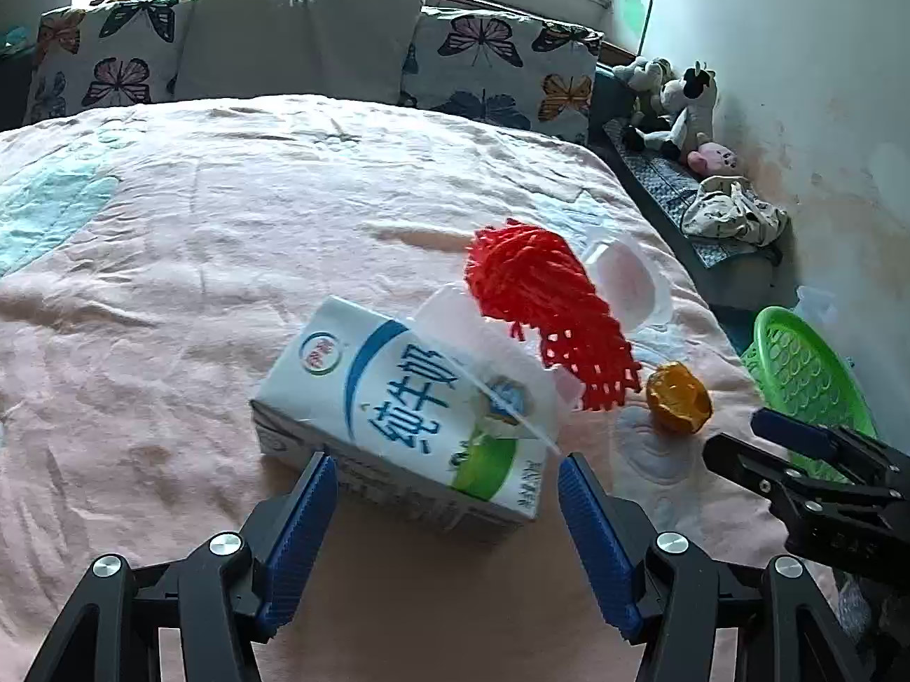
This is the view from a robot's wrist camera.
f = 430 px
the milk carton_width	0.065 m.
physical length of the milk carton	0.104 m.
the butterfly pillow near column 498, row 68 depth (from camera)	0.928 m.
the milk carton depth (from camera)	0.148 m.
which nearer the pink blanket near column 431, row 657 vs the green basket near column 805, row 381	The pink blanket.
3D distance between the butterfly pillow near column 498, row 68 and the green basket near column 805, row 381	0.980 m.
